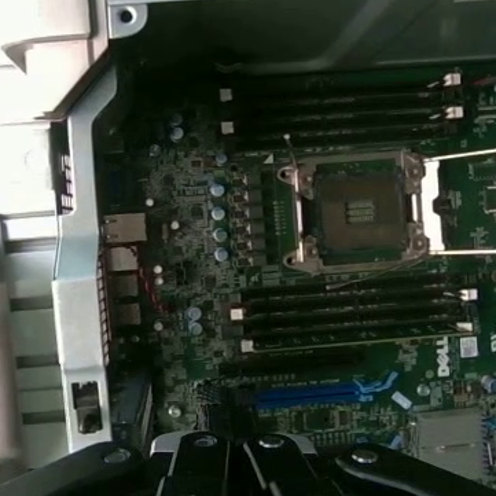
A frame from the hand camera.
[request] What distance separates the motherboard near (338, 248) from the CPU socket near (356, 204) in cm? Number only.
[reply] 3.1
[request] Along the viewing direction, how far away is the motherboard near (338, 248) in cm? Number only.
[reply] 34.9
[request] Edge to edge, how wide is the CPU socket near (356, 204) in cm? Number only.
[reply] 8.1
